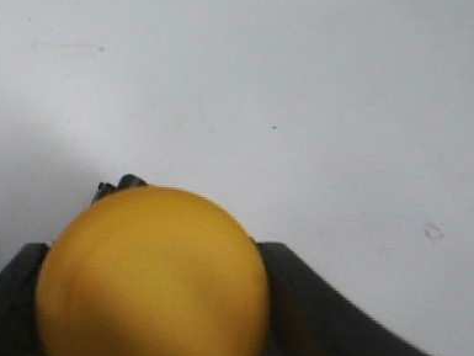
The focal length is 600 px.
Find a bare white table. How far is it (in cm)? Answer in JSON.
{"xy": [161, 38], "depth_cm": 21.2}
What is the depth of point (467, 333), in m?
0.243
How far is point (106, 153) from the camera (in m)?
0.205
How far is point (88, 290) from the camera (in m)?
0.096
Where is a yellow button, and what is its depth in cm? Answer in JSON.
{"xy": [152, 306], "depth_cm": 9.6}
